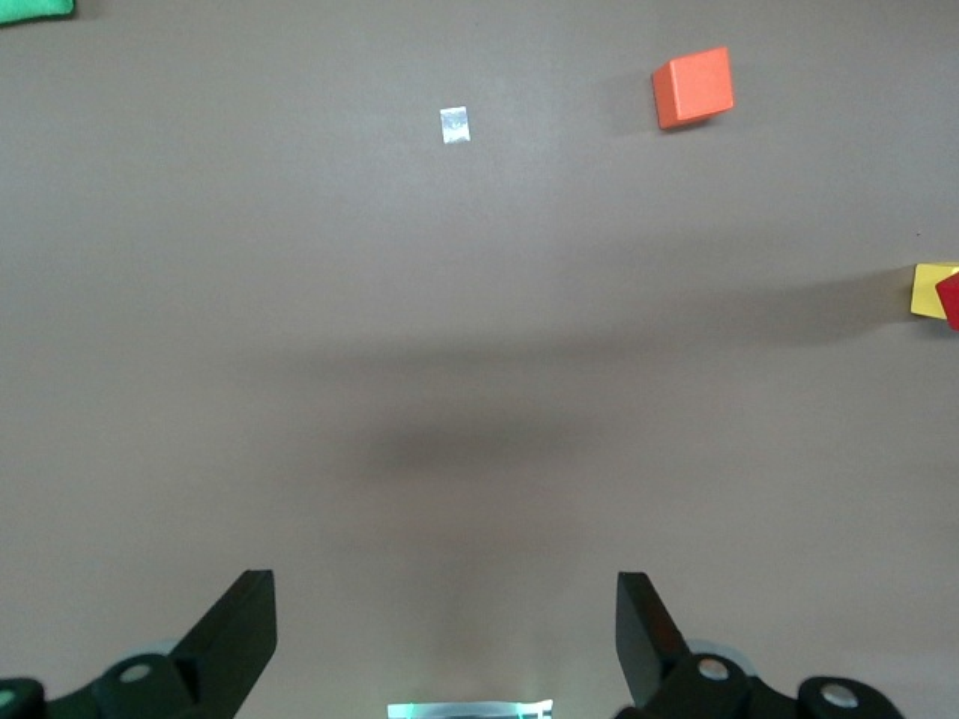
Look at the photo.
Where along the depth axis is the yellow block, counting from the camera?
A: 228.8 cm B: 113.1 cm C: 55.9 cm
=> C
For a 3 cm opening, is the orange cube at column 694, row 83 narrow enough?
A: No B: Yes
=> A
